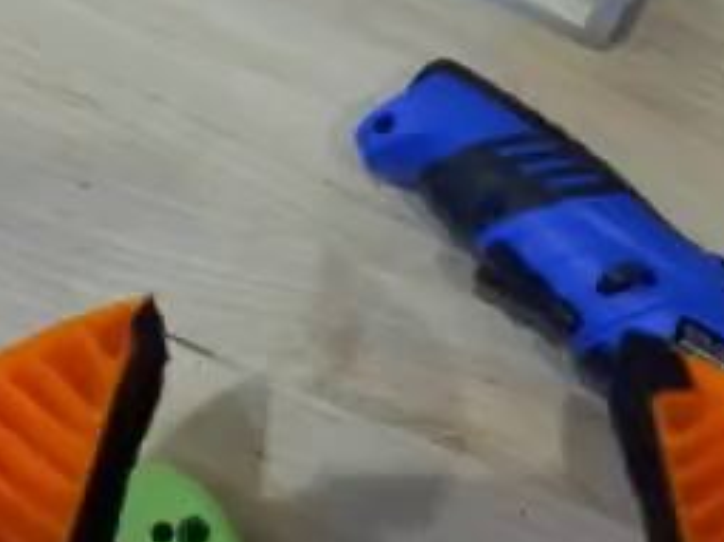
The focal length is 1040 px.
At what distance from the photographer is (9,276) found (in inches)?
12.63

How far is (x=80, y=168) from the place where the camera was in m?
0.332

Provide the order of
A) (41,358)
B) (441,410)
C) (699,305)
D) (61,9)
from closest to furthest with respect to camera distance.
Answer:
1. (41,358)
2. (699,305)
3. (441,410)
4. (61,9)

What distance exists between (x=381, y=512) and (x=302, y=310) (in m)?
0.066

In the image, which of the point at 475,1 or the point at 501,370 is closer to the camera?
the point at 501,370

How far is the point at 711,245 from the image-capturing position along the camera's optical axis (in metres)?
0.339

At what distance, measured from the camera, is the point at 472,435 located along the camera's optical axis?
31.7cm

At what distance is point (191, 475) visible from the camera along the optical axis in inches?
12.13

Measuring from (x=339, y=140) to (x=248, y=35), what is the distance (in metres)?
0.048

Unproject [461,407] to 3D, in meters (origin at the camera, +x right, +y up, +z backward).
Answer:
(0.031, -0.042, -0.319)

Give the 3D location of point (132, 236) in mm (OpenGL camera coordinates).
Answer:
(-72, 11, -327)

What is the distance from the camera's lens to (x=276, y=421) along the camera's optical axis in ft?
1.031

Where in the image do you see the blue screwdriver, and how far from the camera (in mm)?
(586, 219), 297 mm

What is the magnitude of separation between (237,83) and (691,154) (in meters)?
0.153

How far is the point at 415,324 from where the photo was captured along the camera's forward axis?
325mm

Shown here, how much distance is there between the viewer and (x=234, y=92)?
34.2 centimetres

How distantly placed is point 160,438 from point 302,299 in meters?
0.060

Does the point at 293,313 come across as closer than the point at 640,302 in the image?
No
